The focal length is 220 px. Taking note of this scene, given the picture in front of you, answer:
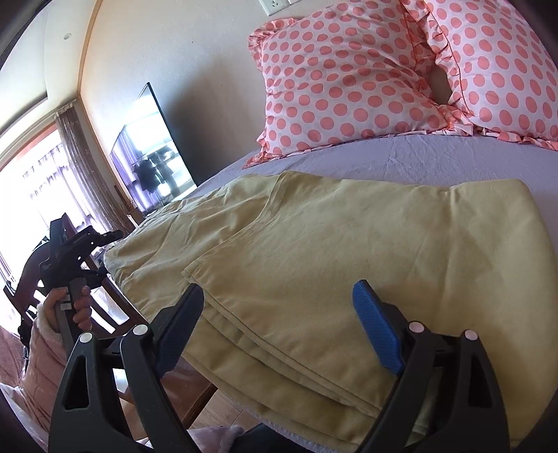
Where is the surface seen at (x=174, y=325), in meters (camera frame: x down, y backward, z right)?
(0.041, -0.076, -0.044)

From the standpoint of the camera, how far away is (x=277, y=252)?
17.7cm

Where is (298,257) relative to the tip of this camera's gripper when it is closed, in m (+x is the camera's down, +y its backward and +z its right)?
(-0.013, -0.034, 0.014)

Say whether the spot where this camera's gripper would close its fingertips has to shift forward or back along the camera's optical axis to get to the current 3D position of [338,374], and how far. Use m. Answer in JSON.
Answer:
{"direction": "back", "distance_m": 0.048}

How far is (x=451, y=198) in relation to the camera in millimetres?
141

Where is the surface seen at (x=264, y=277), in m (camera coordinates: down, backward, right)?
(0.038, -0.159, -0.011)

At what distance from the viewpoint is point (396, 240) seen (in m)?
0.137

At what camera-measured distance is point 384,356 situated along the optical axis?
0.068 meters

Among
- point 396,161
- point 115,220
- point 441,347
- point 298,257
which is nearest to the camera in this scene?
point 441,347

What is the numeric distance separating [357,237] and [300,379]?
109 millimetres

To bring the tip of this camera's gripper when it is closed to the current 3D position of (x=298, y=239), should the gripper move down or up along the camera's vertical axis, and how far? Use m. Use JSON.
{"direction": "up", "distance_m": 0.026}

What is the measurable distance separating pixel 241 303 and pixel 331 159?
29.3cm

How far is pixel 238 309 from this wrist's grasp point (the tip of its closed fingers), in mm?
35

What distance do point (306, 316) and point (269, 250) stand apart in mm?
75

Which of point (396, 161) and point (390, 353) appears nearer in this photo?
point (390, 353)

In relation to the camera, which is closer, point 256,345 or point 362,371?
point 362,371

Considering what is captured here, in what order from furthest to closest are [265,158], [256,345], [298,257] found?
1. [265,158]
2. [298,257]
3. [256,345]

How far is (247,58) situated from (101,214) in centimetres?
339.1

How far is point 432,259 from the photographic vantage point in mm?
111

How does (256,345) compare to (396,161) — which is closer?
(256,345)

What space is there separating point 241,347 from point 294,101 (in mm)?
472

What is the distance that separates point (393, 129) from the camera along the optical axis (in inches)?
13.06

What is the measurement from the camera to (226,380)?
0.099 m

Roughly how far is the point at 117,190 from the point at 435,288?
3.523 metres

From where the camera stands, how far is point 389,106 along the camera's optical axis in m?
0.317

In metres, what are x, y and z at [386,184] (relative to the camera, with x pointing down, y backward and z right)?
(-0.042, -0.193, 0.108)

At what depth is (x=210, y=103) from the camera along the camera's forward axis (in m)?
0.759
